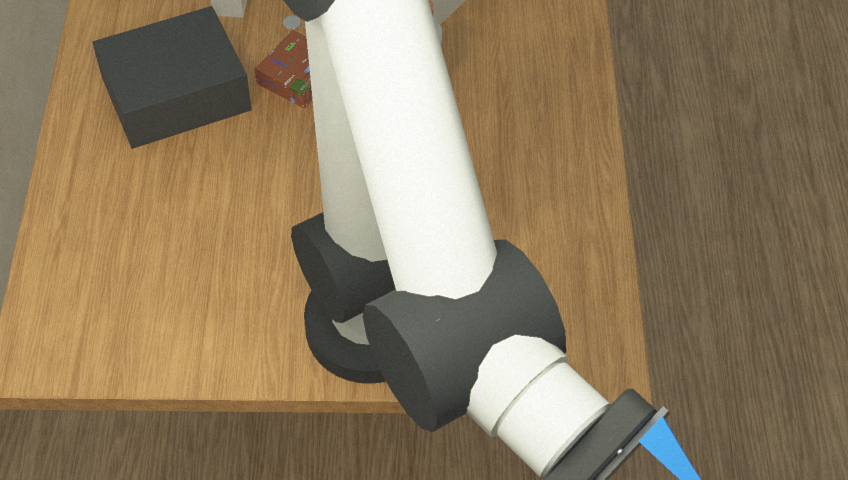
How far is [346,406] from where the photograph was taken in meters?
1.37

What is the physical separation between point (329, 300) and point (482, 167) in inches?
13.75

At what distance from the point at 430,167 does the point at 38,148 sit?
2.521ft

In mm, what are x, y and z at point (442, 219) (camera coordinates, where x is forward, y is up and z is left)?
(936, 15, -13)

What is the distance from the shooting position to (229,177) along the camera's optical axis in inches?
60.00

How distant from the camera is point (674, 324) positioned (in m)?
2.32

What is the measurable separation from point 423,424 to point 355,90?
0.835 feet

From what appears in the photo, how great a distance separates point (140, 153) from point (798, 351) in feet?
4.23

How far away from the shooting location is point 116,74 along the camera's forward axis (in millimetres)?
1525

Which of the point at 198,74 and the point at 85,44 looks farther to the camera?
the point at 85,44

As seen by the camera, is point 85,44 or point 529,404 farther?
point 85,44

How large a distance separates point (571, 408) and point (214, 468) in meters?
1.33

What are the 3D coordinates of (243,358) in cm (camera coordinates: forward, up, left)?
(138.5, -12.7, 19.3)

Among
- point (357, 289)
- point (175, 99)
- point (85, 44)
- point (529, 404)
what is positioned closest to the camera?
point (529, 404)

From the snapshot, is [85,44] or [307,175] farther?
[85,44]

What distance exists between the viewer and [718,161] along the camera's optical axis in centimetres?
253.7

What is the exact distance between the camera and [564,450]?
0.92m

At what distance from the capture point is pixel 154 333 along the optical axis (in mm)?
1401

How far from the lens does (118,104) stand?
4.920ft

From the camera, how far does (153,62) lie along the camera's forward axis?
153.7 centimetres

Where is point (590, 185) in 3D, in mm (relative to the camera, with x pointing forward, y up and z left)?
(1529, 64, -197)

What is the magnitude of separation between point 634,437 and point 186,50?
844 mm

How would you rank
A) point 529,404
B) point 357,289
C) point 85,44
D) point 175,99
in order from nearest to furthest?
1. point 529,404
2. point 357,289
3. point 175,99
4. point 85,44
